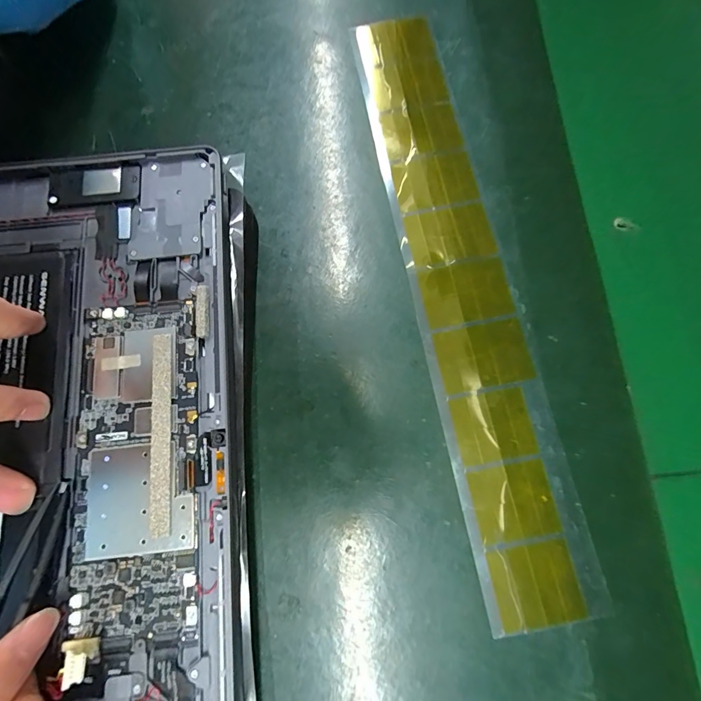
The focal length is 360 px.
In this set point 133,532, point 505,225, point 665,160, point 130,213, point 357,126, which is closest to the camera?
point 133,532

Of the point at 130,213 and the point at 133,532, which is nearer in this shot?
the point at 133,532

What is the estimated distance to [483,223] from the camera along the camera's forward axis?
0.608 feet

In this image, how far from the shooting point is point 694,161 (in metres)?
0.644

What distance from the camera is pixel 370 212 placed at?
192 mm

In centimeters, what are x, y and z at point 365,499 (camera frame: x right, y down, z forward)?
(0.7, 6.5, 15.8)

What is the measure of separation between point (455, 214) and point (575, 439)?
123 mm

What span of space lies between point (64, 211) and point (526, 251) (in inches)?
8.49

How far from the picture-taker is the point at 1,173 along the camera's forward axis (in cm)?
16.8

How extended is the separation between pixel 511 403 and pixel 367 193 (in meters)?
0.128

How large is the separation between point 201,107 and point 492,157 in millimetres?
165

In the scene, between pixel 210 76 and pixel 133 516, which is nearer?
pixel 133 516

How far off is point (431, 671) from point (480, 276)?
6.66 inches

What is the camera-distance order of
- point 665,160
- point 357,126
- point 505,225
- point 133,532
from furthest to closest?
1. point 665,160
2. point 357,126
3. point 505,225
4. point 133,532

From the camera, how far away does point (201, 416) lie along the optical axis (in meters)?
0.143

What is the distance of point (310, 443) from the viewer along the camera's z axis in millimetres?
164

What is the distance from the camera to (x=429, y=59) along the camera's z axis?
0.695 ft

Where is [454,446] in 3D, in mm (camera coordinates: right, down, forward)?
(47, 43, 162)

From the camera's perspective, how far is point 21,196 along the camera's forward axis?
0.167 metres

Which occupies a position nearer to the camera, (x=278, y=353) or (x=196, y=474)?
(x=196, y=474)

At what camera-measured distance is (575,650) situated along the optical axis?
142 millimetres

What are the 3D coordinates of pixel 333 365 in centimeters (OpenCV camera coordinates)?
(-0.8, 0.7, 17.4)

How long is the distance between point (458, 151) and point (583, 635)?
232 millimetres
